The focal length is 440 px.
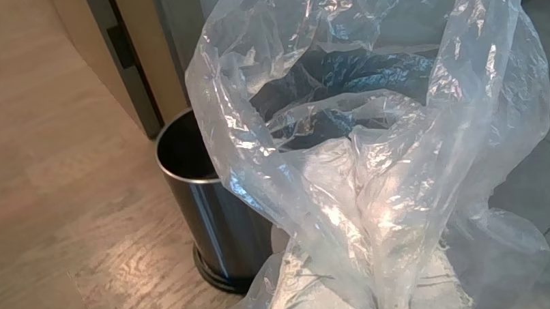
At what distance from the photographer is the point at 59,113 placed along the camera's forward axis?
1395mm

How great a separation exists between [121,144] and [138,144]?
47 mm

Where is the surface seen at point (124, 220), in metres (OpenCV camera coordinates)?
(-0.341, 0.154, 1.039)

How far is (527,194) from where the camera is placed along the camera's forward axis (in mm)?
927

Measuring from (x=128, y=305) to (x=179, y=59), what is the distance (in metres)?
0.483

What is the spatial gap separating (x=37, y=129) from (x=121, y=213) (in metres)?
0.486

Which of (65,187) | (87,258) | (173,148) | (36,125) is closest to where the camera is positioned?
(173,148)

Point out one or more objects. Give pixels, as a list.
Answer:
- trash bag (370, 138)

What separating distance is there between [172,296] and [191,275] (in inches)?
2.15

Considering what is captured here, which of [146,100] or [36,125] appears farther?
[36,125]

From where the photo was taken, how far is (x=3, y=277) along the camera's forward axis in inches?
38.16

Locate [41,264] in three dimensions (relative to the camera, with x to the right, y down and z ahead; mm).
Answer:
(-499, 238, 982)

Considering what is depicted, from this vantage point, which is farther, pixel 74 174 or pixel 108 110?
pixel 108 110

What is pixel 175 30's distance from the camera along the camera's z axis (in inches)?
31.11

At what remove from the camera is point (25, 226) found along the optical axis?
1.072 m

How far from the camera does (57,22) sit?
186.3 cm

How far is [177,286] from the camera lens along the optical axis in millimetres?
889

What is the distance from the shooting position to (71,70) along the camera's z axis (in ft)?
5.161
